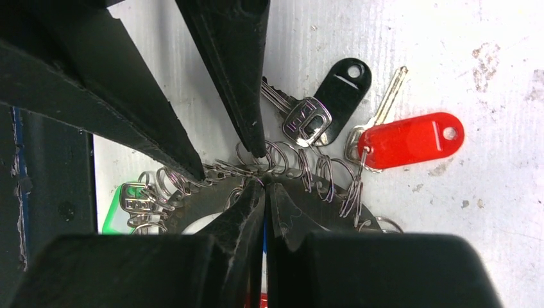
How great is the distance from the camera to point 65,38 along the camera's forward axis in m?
0.061

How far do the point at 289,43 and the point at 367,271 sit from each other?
13.7 cm

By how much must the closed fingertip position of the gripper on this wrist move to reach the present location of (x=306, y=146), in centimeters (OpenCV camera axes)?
(2.3, -2.2, 0.2)

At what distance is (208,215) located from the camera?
0.560 feet

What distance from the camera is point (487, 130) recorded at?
5.09 inches

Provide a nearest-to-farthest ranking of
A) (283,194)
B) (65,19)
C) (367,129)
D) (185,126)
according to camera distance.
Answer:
1. (65,19)
2. (283,194)
3. (367,129)
4. (185,126)

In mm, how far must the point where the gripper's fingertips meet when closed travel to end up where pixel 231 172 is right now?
25

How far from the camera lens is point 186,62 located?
16.5 centimetres

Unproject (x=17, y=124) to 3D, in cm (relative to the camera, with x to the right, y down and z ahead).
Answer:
(-18.4, -2.1, 20.1)

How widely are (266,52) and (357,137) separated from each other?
0.067 meters

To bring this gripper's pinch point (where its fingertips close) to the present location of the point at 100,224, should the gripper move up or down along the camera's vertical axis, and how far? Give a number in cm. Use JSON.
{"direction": "down", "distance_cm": 3.1}

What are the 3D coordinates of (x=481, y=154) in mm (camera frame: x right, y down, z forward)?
(100, 0, 131)

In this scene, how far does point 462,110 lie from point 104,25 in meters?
0.152

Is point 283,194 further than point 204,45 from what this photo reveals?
Yes

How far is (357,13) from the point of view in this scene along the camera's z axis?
13.8 cm

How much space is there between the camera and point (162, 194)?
0.177m

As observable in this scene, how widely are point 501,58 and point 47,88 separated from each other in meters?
0.170

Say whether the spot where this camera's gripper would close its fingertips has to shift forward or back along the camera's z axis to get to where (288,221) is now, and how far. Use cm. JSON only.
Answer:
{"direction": "back", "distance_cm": 6.0}

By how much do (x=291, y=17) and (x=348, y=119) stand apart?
0.062 metres

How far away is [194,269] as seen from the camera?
0.037 m

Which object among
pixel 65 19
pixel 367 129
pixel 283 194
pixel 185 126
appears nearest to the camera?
pixel 65 19

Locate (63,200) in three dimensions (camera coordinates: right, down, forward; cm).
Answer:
(-14.9, 3.4, 19.9)

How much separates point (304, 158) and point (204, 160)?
6.0 centimetres

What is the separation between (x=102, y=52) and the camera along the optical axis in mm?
77

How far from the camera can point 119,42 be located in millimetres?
93

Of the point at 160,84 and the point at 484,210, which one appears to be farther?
the point at 160,84

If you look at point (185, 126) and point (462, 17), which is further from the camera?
point (185, 126)
